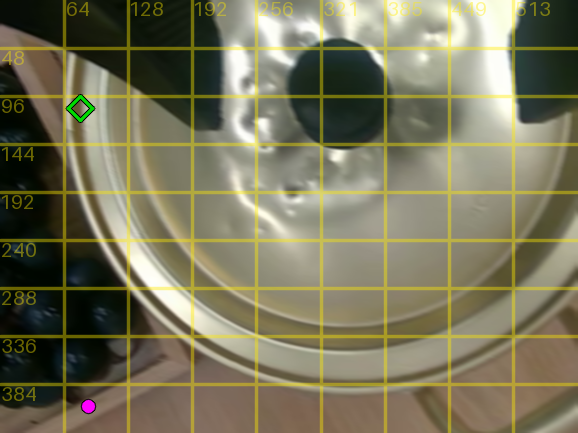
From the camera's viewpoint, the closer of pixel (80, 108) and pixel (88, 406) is pixel (80, 108).
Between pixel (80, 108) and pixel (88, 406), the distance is 13.4 cm.
